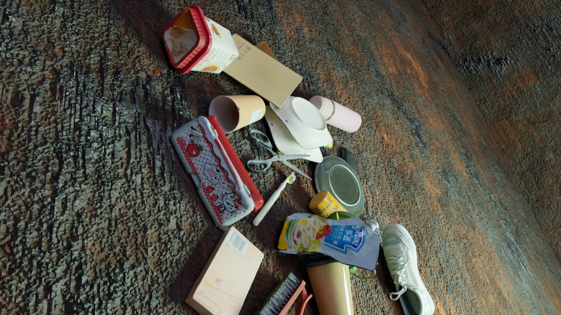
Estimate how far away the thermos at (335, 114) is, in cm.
115.2
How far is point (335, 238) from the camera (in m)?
0.762
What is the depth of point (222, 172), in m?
0.698
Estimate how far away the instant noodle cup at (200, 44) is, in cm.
85.8
